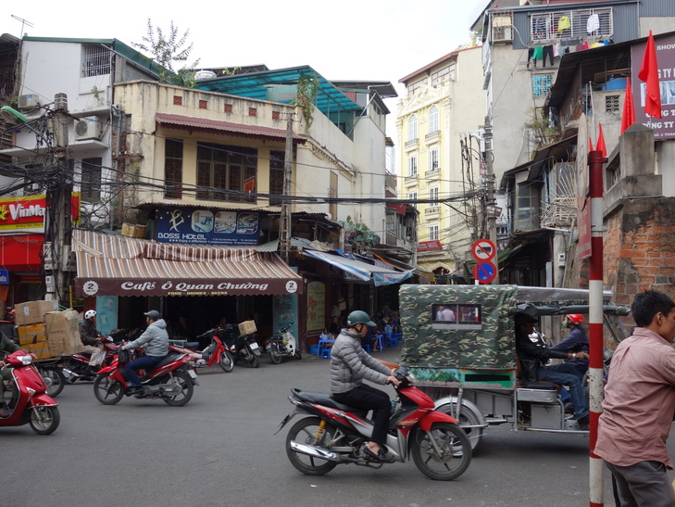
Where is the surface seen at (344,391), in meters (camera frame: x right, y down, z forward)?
(0.07, 1.29, 5.92)

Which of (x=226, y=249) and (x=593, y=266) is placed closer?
(x=593, y=266)

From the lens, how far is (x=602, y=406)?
347cm

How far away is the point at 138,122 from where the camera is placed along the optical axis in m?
18.3

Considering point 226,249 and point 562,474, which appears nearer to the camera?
point 562,474

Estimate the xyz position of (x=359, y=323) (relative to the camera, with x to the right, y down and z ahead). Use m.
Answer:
(0.21, 0.66, 5.99)

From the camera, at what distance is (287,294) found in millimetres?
17316

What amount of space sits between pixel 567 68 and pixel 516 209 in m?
6.68

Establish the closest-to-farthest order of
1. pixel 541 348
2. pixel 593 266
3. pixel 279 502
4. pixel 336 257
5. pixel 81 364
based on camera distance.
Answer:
pixel 593 266 → pixel 279 502 → pixel 541 348 → pixel 81 364 → pixel 336 257

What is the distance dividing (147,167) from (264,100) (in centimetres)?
499

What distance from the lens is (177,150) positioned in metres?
18.8

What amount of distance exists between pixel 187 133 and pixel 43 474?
14.0m

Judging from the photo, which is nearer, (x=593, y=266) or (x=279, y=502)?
(x=593, y=266)

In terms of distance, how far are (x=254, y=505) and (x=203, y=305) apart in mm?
14215

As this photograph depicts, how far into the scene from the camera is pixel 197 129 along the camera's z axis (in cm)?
1827

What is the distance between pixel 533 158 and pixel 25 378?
18190 millimetres

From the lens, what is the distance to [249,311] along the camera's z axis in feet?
64.0

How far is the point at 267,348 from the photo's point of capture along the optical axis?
678 inches

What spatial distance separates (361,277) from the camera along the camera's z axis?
17943 mm

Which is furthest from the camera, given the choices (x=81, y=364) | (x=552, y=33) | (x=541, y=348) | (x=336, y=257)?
(x=552, y=33)

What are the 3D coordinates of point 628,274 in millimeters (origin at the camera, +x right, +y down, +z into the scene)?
(4156, 305, 9155)

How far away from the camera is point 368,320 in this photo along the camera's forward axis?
6.02m

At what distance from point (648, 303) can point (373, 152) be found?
2620 centimetres
